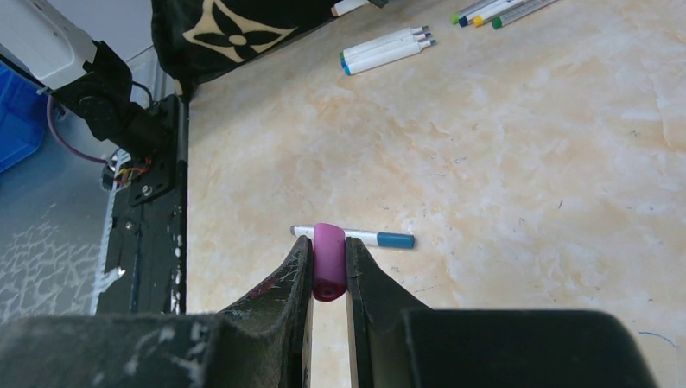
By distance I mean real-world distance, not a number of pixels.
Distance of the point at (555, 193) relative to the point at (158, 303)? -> 40.0 centimeters
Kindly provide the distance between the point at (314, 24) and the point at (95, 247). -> 42.3 centimeters
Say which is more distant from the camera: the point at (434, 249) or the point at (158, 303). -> the point at (158, 303)
